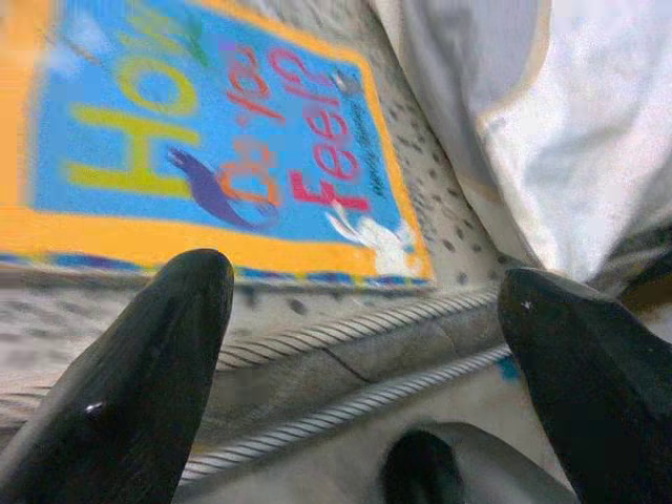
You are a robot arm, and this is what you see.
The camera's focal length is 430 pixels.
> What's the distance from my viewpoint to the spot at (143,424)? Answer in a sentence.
It's about 6.1 centimetres away.
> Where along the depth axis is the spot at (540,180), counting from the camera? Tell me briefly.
19.7 centimetres from the camera.
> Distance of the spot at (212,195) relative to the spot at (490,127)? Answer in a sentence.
My estimate is 13.4 centimetres.
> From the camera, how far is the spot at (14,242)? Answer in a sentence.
It's about 13.7 centimetres away.
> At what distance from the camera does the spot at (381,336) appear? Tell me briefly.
About 20.3 centimetres.
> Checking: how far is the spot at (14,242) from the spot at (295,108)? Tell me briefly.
Approximately 14.3 centimetres.
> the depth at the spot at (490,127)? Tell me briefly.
About 20.7 centimetres from the camera.
